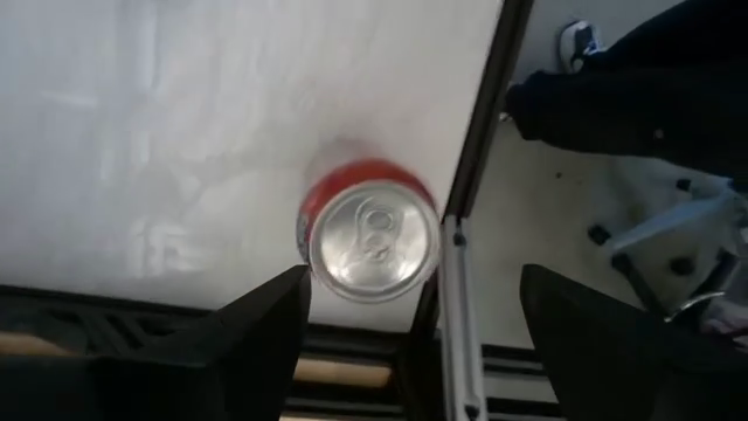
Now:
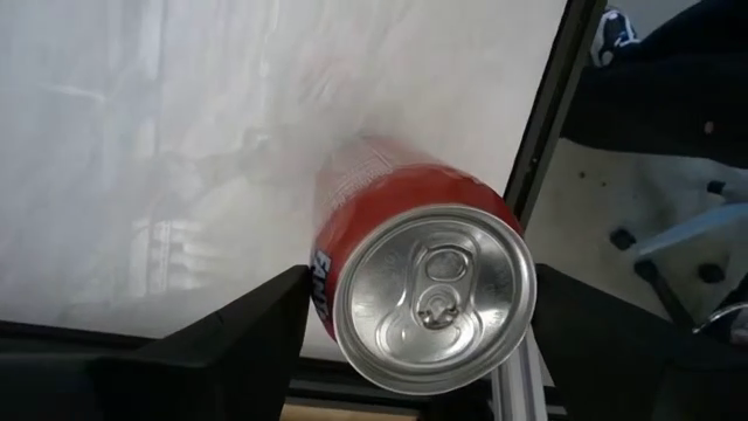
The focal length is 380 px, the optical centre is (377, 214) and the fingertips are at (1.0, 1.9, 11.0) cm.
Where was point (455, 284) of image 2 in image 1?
[386, 232]
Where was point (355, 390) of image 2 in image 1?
[338, 343]
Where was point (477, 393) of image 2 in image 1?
[434, 347]
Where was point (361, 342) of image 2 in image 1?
[331, 275]
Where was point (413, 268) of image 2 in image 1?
[359, 222]
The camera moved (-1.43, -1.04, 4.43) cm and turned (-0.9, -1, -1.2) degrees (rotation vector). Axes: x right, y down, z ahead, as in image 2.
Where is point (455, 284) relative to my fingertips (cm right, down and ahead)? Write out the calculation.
Match in image 1: (386, 232)
Lens distortion: small
Without the rotation = (386, 232) rotated by (0.9, 1, 1.2) degrees = (392, 226)
Disparity in x = 392 − 455 = -63 px
Pixels from centre = 392 − 377 = 15 px
Depth = (focal length × move right − pixels from centre × move ahead) ÷ disparity = (380 × (-1.43) − 15 × 4.43) ÷ (-63) = (-543.4 − 66.45) ÷ (-63) = -609.85 ÷ (-63) = 9.7 cm
Right of the camera = (x − centre x) × depth ÷ focal length = (455 − 377) × 9.7 ÷ 380 = 2.0 cm
Down from the camera = (y − centre y) × depth ÷ focal length = (284 − 214) × 9.7 ÷ 380 = 1.8 cm
From the fingertips = (right, down, depth) − fingertips = (2.0, 1.8, 9.7) − (1.0, 1.9, 11.0) = (1.0, -0.1, -1.3) cm
Between the fingers? yes
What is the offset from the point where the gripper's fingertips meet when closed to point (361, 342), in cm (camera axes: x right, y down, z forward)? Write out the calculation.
Match in image 1: (331, 275)
Lens distortion: small
Without the rotation = (331, 275) rotated by (0.9, 1, 1.2) degrees = (337, 268)
Disparity in y = 268 − 342 = -74 px
Pixels from centre = 268 − 214 = 54 px
Depth = (focal length × move down − pixels from centre × move ahead) ÷ disparity = (380 × (-1.04) − 54 × 4.43) ÷ (-74) = (-395.2 − 239.22) ÷ (-74) = -634.42 ÷ (-74) = 8.6 cm
Right of the camera = (x − centre x) × depth ÷ focal length = (361 − 377) × 8.6 ÷ 380 = -0.4 cm
Down from the camera = (y − centre y) × depth ÷ focal length = (342 − 214) × 8.6 ÷ 380 = 2.9 cm
From the fingertips = (right, down, depth) − fingertips = (-0.4, 2.9, 8.6) − (1.0, 1.9, 11.0) = (-1.4, 1.0, -2.4) cm
Between the fingers? maybe
